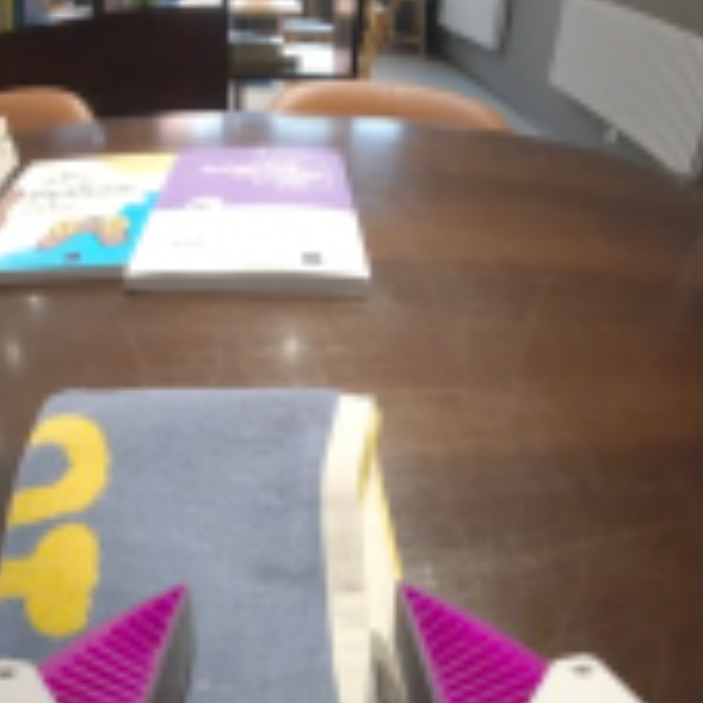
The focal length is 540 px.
Is the dark brown table at (613, 342) less than 23 centimeters from the camera? Return a boolean.
=> False
Is the gap between the camera and the folded towel at (212, 527) smaller than 38 centimeters? Return a boolean.
=> True
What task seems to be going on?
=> Folding or picking up cloth.
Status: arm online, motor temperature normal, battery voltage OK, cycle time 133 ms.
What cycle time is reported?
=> The reported cycle time is 133 ms.
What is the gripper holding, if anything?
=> The gripper doesn't appear to be holding anything.
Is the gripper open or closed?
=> It is open.
